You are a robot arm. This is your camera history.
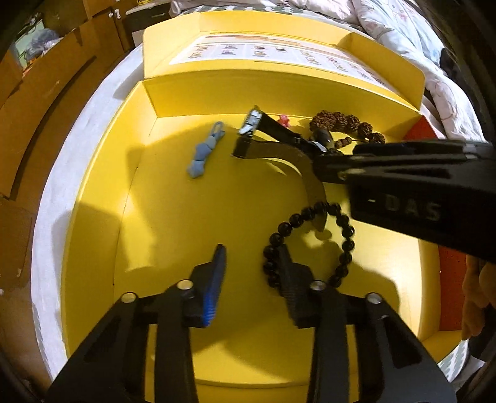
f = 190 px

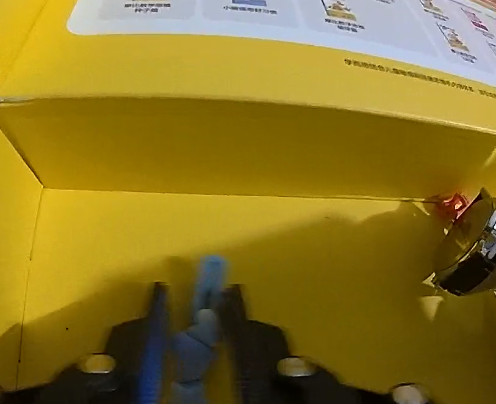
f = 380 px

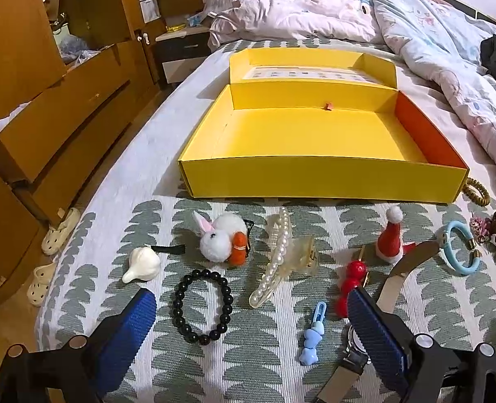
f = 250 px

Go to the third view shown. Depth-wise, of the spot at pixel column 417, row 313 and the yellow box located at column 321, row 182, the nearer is the spot at pixel column 417, row 313.
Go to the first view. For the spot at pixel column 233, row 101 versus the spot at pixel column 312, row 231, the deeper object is the spot at pixel column 233, row 101.
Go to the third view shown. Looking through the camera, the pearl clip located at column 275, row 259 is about 9 in away.
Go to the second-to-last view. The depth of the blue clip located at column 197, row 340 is 5 in.
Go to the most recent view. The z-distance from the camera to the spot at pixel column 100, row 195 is 14 in.
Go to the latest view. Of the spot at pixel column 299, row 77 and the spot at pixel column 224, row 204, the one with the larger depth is the spot at pixel column 299, row 77.
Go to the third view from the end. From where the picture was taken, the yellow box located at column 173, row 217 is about 5 in away.
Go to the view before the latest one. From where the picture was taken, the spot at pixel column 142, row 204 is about 6 in away.
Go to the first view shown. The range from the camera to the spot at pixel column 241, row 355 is 4 in.
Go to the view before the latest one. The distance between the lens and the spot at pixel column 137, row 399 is 3 in.
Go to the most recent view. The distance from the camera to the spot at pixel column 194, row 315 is 8 in.
